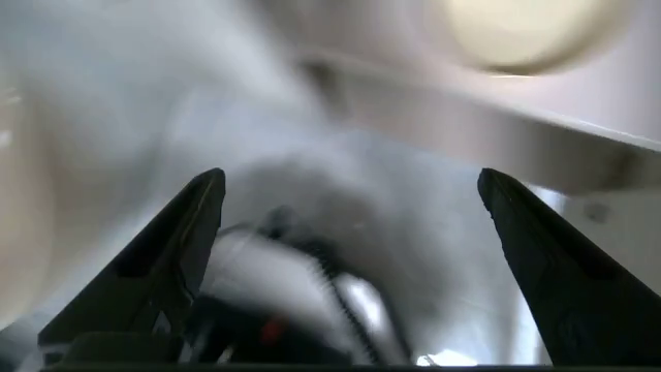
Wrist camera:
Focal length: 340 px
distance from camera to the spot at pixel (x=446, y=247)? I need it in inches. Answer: 27.9 in
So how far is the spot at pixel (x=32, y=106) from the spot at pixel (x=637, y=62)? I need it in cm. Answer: 78.9 cm
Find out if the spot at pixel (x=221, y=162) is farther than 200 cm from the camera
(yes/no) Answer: no
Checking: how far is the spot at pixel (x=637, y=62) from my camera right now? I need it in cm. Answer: 29.2 cm
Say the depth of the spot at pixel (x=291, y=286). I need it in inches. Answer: 20.8 in
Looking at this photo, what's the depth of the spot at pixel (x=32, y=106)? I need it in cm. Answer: 54.5 cm
